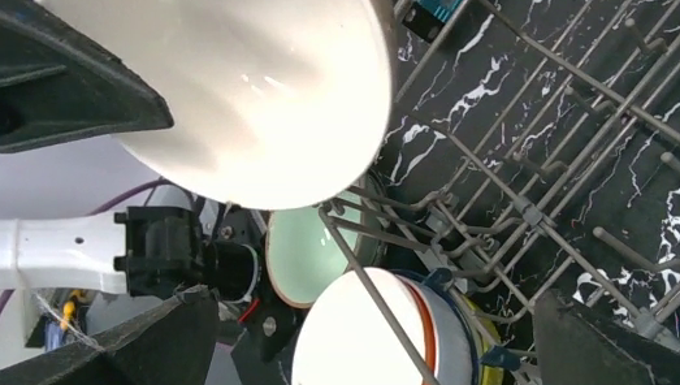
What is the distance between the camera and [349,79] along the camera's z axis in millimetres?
190

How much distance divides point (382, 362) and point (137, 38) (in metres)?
0.210

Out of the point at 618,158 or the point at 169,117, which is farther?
the point at 618,158

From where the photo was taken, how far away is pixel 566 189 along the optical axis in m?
0.381

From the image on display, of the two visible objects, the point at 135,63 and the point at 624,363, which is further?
the point at 135,63

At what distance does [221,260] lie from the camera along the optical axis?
585mm

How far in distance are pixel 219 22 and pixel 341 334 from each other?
21.4cm

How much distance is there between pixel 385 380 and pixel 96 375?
0.241 m

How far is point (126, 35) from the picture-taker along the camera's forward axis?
0.200 m

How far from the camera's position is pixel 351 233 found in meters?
0.401

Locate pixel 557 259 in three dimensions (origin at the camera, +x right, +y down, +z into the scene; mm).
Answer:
(149, 46, 372)

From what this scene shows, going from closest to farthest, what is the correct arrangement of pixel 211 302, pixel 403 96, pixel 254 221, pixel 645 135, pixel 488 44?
1. pixel 211 302
2. pixel 645 135
3. pixel 488 44
4. pixel 403 96
5. pixel 254 221

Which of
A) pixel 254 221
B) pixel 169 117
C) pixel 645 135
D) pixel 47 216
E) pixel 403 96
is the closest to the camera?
pixel 169 117

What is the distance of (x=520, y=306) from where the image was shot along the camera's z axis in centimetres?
38.3

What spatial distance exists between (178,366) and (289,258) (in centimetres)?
34.4

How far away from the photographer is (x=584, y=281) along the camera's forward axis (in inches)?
13.96

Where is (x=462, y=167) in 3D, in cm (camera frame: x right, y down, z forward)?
(9.9, -2.0, 45.1)

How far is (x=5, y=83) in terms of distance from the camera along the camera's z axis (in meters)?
0.201

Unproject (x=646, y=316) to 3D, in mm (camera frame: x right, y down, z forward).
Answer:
(162, 65, 277)

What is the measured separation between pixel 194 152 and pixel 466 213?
27.4 cm

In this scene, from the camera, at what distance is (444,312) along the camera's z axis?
12.71 inches

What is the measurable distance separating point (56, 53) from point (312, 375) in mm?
244
